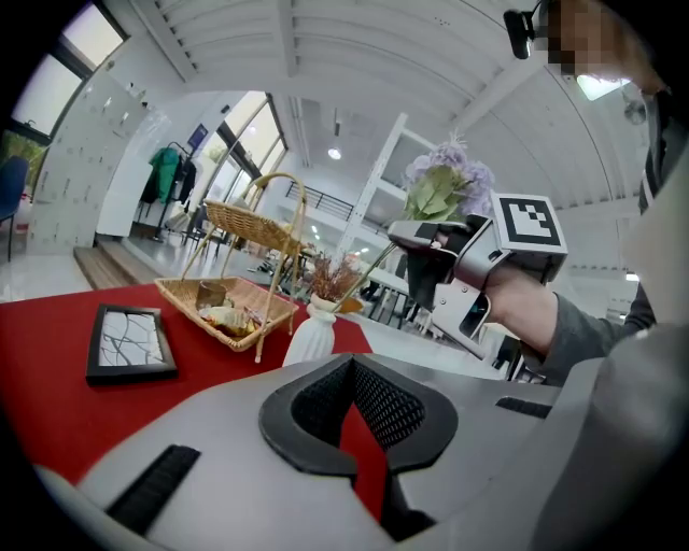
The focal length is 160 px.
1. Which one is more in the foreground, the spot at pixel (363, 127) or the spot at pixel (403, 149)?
spot at pixel (403, 149)
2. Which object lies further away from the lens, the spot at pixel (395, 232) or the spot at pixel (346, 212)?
spot at pixel (346, 212)
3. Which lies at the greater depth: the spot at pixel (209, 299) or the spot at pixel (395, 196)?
spot at pixel (395, 196)
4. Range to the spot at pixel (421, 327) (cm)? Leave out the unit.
364.8
